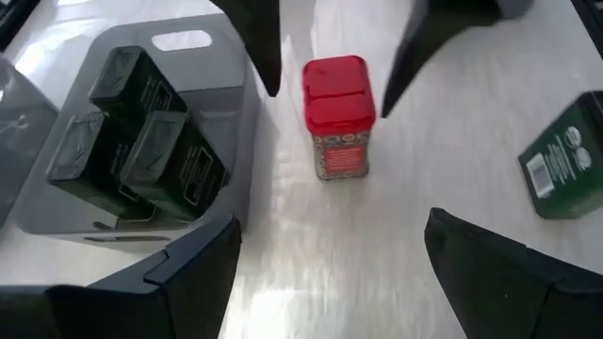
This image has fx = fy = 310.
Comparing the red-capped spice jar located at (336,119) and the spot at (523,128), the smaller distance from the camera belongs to the red-capped spice jar located at (336,119).
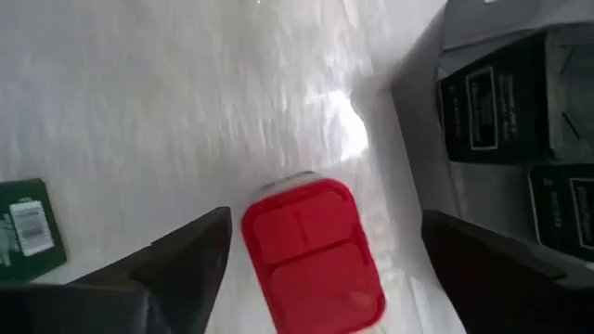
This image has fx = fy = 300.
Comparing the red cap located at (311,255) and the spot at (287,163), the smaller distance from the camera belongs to the red cap located at (311,255).
